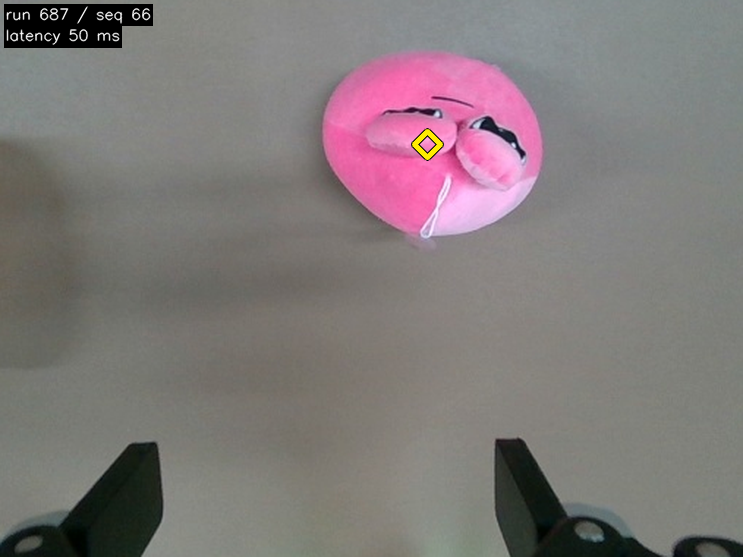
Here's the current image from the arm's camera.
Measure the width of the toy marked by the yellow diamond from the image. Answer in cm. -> 17.4
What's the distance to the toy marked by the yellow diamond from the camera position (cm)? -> 38.4
